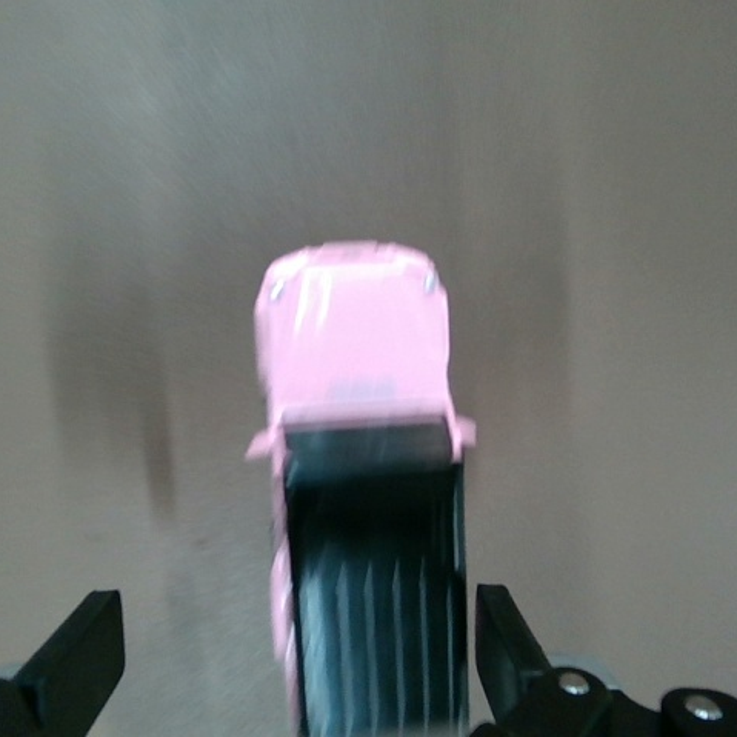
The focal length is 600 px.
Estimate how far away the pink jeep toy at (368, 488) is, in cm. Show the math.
True size ≈ 4.3 cm
Edge pixels: (274, 488), (460, 488)
Apparent size = 460 − 274 = 186 px
Depth = focal length × true size ÷ apparent size = 600 × 4.3 ÷ 186 = 13.9 cm
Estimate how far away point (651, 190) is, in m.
0.182
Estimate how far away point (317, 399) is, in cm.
16.3
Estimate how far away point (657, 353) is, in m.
0.188
